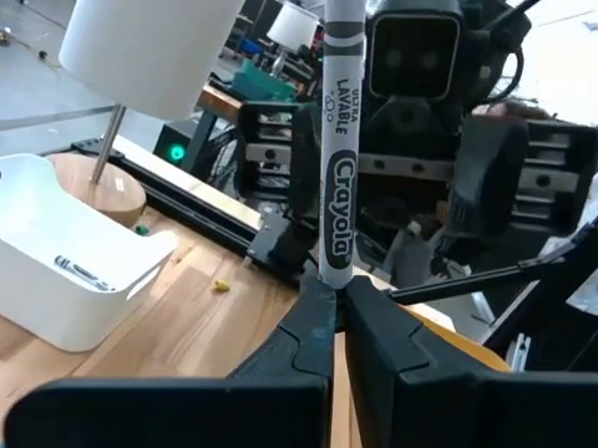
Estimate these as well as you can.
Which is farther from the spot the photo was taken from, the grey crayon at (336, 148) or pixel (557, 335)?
My answer is pixel (557, 335).

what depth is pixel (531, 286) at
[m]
I'd estimate 0.596 metres.

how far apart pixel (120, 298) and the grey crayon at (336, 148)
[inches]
I get 12.2 inches.

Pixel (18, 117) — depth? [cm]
253.0 centimetres.

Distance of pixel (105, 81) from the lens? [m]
Close to 0.431 metres.

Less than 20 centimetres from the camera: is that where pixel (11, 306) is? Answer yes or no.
No.

